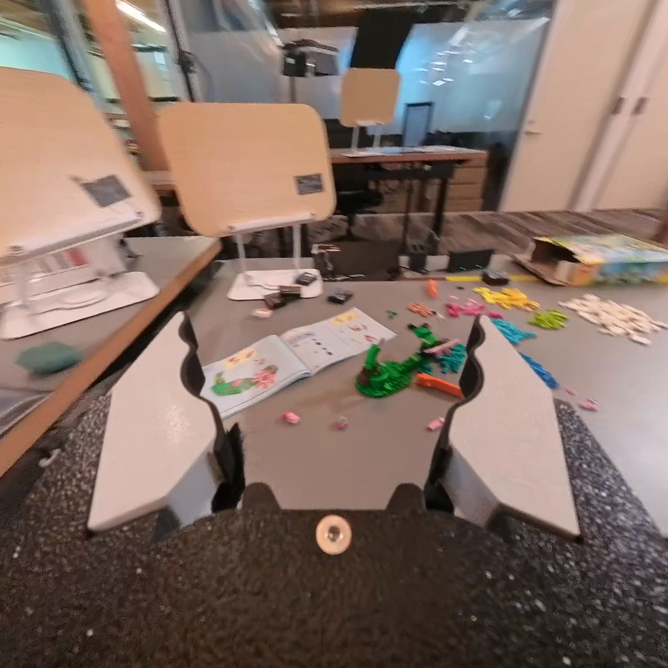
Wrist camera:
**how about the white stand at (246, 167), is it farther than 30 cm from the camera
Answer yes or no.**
yes

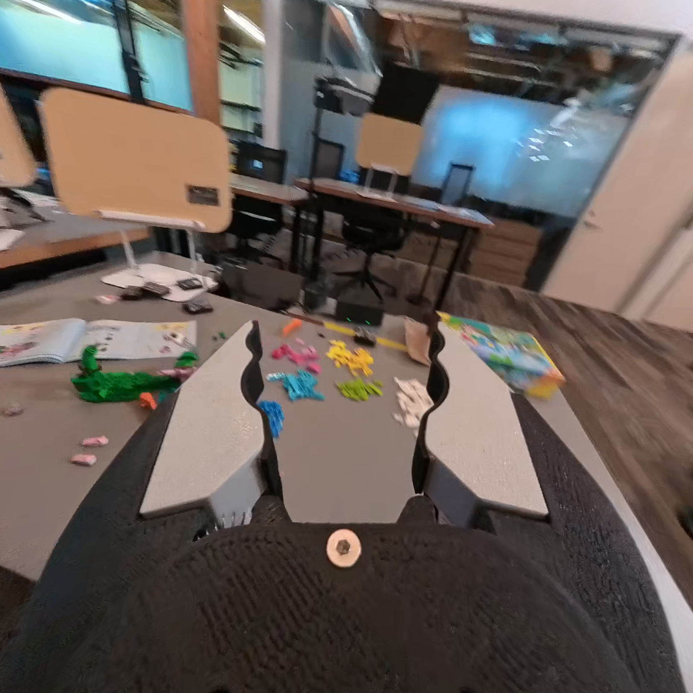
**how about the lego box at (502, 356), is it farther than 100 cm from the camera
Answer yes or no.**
no

